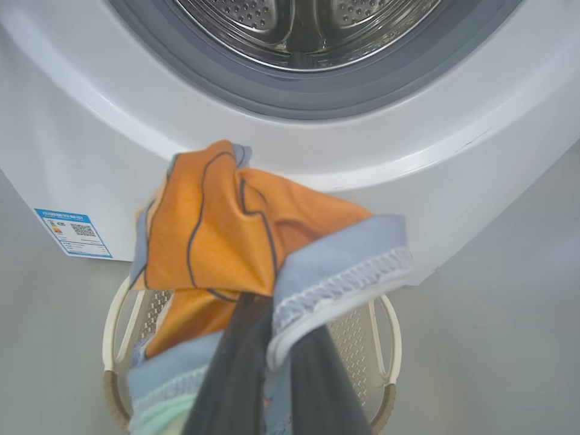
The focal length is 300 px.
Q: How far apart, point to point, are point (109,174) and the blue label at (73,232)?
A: The distance is about 6.0 inches.
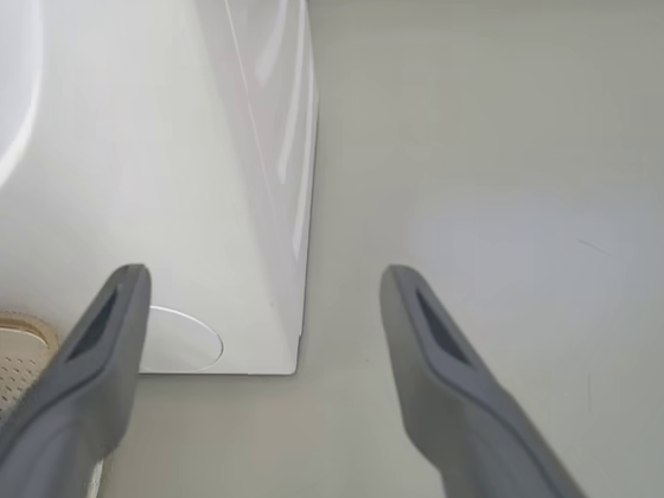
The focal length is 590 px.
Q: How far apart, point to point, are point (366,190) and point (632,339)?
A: The distance is about 11.3 inches.
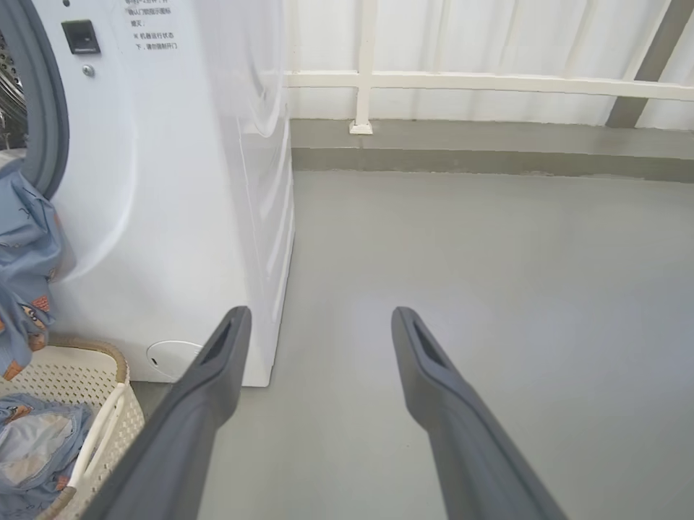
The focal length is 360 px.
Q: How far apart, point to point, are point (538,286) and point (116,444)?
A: The distance is about 28.8 inches.
